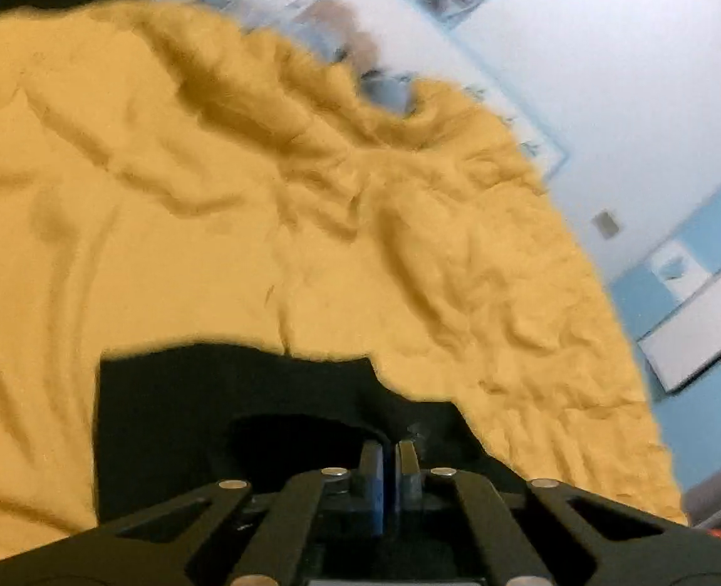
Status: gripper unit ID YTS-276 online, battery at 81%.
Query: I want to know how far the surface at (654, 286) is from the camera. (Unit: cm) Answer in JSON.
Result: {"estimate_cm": 208}
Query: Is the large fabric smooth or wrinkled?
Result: It is wrinkled, with many creases and folds.
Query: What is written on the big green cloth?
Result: The cloth is yellow, and no writing is visible on it.
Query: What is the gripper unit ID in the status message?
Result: YTS-276
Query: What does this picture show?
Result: A dark gripper is in front of a large wrinkled yellow cloth with a black patch or piece at its lower part, with a pale wall and blue and white areas behind.
